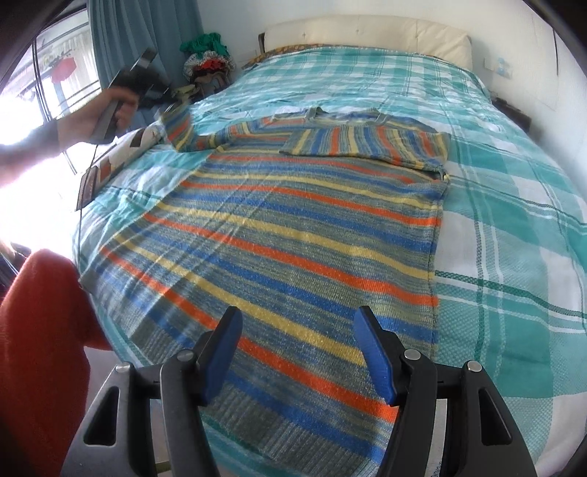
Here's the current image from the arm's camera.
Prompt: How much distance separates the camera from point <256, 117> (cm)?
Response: roughly 49.0 cm

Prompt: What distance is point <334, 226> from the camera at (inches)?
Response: roughly 7.7 in

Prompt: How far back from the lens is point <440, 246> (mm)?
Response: roughly 168 mm

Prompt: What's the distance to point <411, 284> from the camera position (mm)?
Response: roughly 148 mm

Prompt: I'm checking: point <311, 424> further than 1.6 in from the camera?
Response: yes

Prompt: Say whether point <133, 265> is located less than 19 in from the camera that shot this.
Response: yes

